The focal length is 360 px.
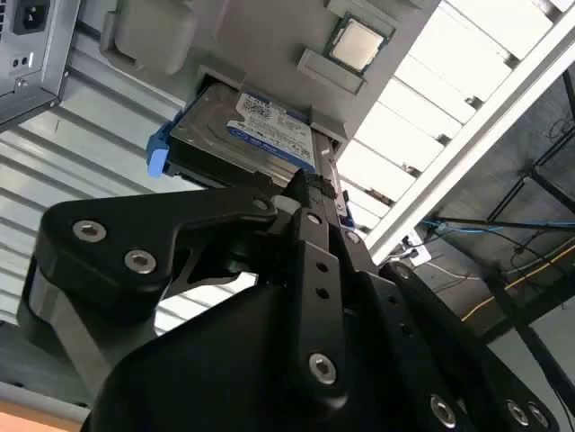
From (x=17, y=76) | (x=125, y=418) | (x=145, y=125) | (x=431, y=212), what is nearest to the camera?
(x=125, y=418)

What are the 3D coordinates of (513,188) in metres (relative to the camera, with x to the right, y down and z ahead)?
(0.806, -0.091, 1.251)

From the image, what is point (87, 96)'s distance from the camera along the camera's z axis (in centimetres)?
31.6

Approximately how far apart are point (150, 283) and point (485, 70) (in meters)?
0.328

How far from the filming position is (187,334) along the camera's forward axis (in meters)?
0.067

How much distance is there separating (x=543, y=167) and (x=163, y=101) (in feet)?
4.399

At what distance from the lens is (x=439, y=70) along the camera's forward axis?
0.299 meters

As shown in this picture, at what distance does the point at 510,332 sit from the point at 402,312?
177.4cm

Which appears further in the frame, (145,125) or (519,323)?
(519,323)

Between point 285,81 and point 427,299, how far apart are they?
235mm

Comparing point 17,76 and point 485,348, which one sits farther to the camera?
point 17,76

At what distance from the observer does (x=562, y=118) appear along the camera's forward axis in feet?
3.705

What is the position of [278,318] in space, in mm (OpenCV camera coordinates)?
(-2, 24, 81)

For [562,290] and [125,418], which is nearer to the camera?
[125,418]

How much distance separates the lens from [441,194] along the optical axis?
14.16 inches

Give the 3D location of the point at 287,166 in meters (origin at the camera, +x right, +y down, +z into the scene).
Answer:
(0.001, -0.027, 0.203)

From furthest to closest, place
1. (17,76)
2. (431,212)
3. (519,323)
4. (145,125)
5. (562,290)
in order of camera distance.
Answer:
(562,290), (431,212), (519,323), (145,125), (17,76)

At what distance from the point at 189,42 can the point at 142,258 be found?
0.423 feet

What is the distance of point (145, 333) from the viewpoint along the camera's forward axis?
7.2cm

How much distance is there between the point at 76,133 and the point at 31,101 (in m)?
0.055

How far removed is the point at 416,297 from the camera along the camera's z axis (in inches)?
4.23

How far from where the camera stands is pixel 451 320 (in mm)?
103

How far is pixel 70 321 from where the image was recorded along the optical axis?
69 mm
